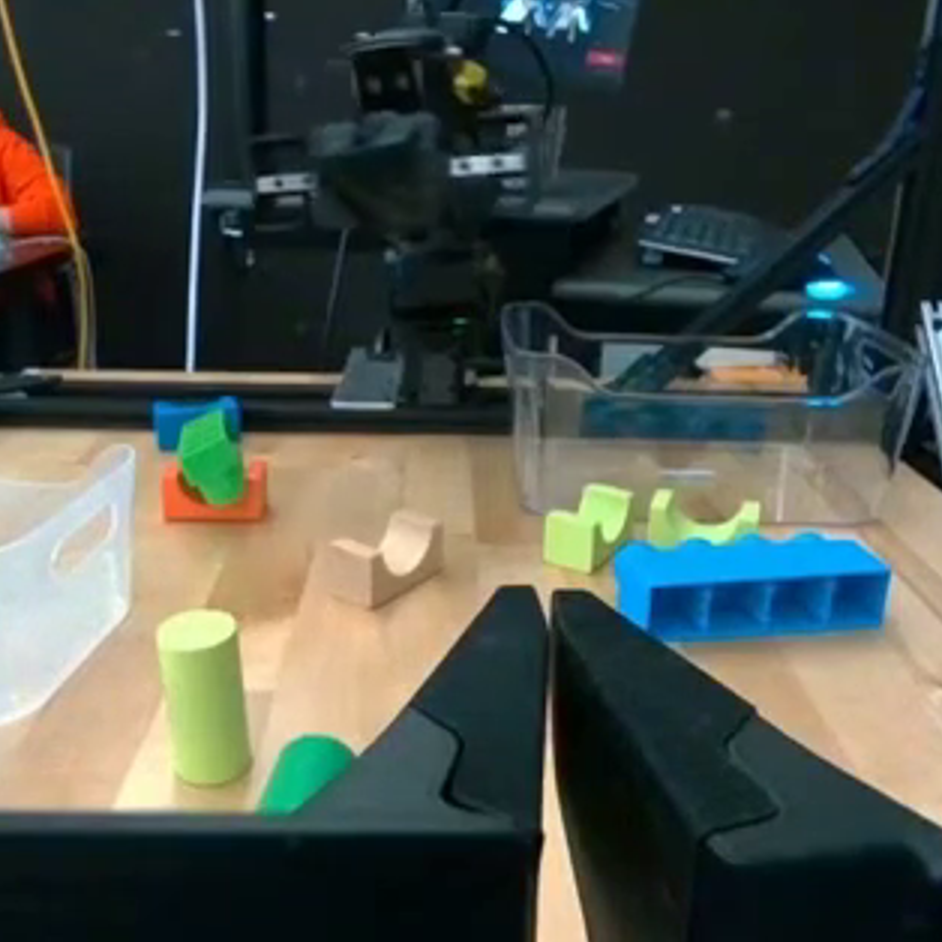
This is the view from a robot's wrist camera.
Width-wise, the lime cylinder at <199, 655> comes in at 2.6 cm.
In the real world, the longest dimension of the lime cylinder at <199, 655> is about 6.7 cm.
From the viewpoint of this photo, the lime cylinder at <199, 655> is 34.9 cm away.
